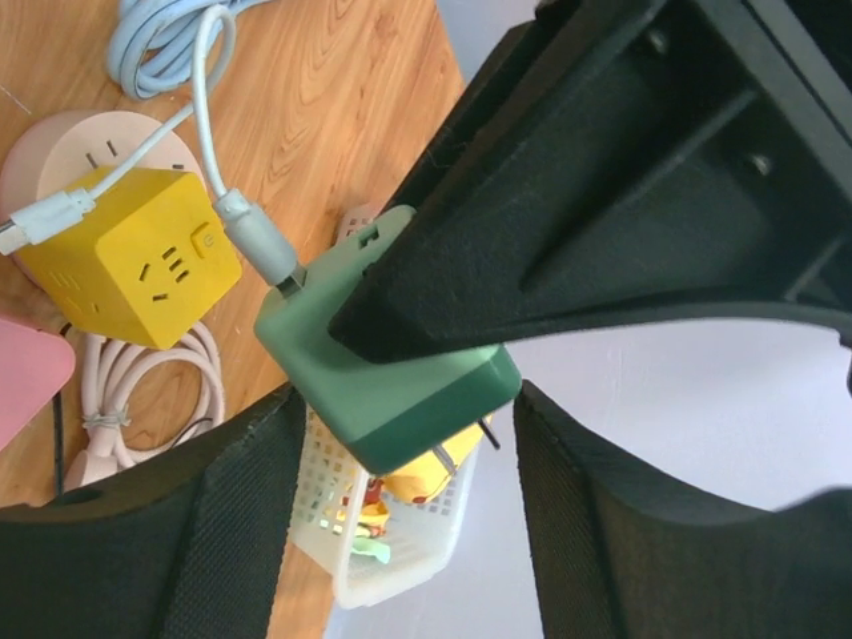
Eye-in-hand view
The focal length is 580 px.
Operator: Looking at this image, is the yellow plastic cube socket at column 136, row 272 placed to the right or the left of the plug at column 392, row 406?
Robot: Left.
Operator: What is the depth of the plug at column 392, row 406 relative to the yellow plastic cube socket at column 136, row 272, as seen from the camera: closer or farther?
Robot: Closer.
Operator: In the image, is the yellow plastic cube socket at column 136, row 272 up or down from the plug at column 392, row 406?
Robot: Up.
